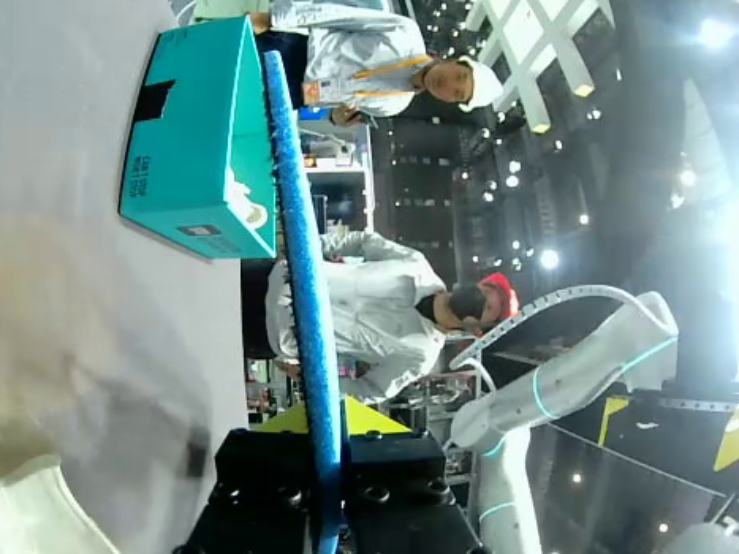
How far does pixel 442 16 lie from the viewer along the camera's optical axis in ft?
19.26

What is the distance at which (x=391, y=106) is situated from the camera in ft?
4.33

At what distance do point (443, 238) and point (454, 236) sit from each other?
0.24 meters

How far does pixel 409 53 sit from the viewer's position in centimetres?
114.3

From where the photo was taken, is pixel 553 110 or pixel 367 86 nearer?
pixel 367 86

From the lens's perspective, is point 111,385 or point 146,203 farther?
point 146,203

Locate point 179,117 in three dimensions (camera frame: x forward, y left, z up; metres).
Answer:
(0.320, 0.223, 0.191)

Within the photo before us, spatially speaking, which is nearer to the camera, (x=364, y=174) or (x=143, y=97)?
(x=143, y=97)

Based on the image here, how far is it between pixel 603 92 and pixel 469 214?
377.9cm

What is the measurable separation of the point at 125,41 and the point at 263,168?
45.0cm

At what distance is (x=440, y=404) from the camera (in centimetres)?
238.7

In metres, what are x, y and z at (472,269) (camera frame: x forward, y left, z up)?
(6.701, -2.126, 0.147)

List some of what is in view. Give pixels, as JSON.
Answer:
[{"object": "insole", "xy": [312, 296]}]

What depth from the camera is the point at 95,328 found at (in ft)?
0.84

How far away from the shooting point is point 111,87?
9.74 inches

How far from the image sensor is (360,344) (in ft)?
3.73

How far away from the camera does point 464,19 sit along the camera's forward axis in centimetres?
604.9

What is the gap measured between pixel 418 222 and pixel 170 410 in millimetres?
6466
